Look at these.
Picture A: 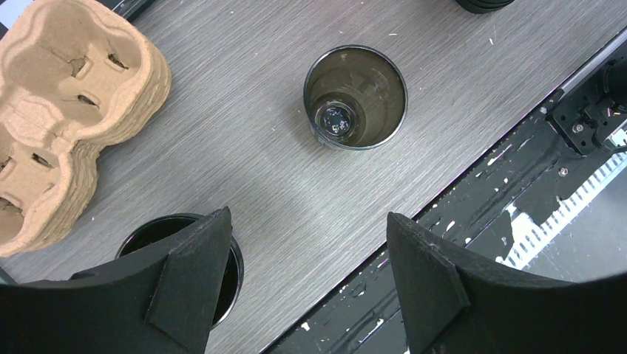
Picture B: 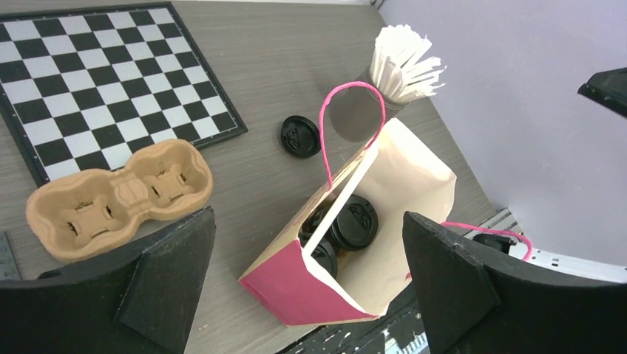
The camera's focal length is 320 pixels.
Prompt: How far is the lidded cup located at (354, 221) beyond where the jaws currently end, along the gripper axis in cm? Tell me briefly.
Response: Around 18.4 cm to go.

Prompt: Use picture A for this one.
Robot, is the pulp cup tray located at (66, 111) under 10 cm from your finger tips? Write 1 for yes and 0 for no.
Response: 0

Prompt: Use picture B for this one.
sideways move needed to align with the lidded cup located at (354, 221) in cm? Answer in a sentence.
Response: It's 6.7 cm to the right.

